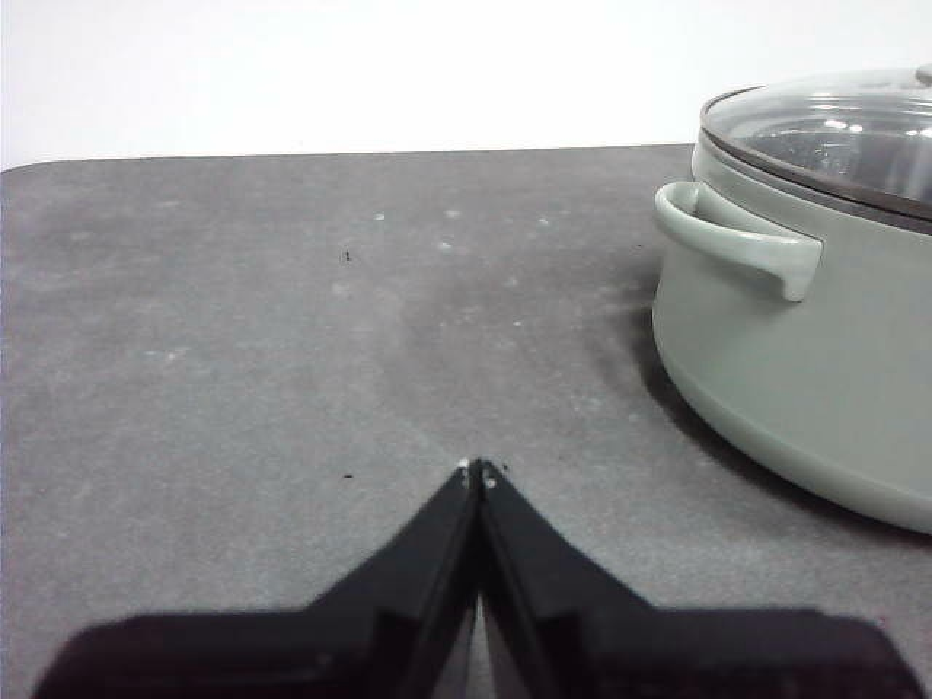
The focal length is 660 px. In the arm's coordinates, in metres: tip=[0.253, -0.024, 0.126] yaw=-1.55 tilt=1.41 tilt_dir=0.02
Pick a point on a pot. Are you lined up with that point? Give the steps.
Pot: at (816, 334)
Going straight down, the gripper lands: below the image
Gap right in the image ≈ 0.127 m
Gap up in the image ≈ 0.116 m
Image right, in the arm's axes = (cos(yaw), sin(yaw)) = (cos(-1.55), sin(-1.55)) = (0.021, -1.000)
Image up, in the arm's axes = (-sin(yaw), cos(yaw)) = (1.000, 0.021)
Move = gap right × image right + gap up × image up = 0.127 × (0.021, -1.000) + 0.116 × (1.000, 0.021) = (0.119, -0.125) m
Target = tip + move = (0.253, -0.024) + (0.119, -0.125) = (0.372, -0.149) m
Distance to move = √(0.119² + (-0.125)²) = 0.173 m
Lined up (within 0.02 m)? 0.173 ≥ 0.02, so no
